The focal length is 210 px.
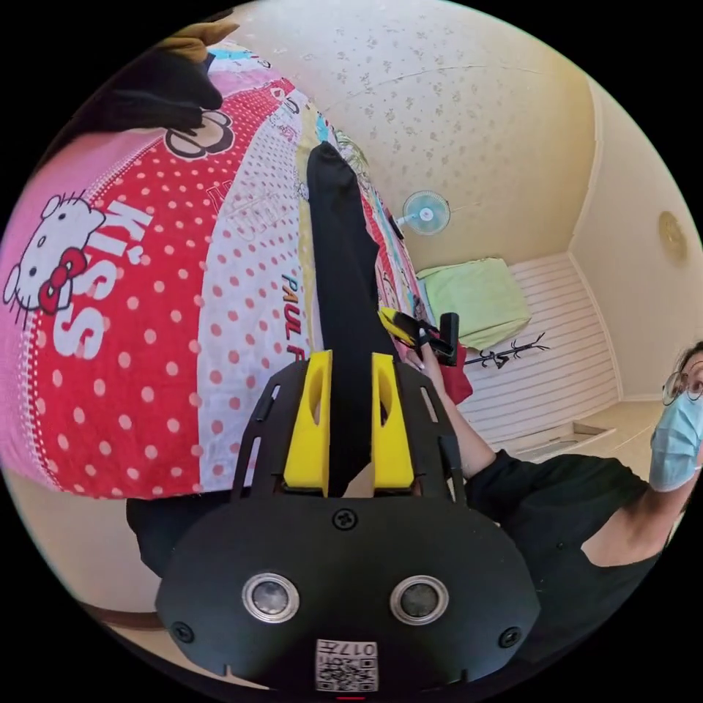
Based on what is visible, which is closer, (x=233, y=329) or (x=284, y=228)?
(x=233, y=329)

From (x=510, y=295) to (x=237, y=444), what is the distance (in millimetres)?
3086

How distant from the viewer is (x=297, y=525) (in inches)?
1.72

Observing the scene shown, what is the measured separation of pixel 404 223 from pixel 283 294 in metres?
1.921

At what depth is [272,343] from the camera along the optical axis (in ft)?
0.631

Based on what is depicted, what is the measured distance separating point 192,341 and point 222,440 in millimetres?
78

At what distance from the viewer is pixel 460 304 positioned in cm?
238.9

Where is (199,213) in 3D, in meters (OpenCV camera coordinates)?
(-0.153, -0.144, 0.136)

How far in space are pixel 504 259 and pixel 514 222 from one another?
0.741m

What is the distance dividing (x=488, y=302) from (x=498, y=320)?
26.2 centimetres

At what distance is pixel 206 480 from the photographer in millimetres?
118

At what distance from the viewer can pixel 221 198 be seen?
0.529 feet

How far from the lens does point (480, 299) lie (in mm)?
2308

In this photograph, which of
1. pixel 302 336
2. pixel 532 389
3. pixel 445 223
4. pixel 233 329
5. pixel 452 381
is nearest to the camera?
pixel 233 329

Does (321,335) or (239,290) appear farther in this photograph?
(321,335)

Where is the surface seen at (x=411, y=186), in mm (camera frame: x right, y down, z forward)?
(514, -1590, 1455)

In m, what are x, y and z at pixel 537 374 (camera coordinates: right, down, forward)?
(2.500, 0.202, 2.161)

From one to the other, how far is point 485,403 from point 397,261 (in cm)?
237.7

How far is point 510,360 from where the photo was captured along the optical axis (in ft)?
7.730

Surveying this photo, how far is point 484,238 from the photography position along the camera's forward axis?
2.036 meters

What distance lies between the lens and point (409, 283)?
130.8 centimetres

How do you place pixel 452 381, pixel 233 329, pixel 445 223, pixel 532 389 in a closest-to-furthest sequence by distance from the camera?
pixel 233 329
pixel 452 381
pixel 445 223
pixel 532 389
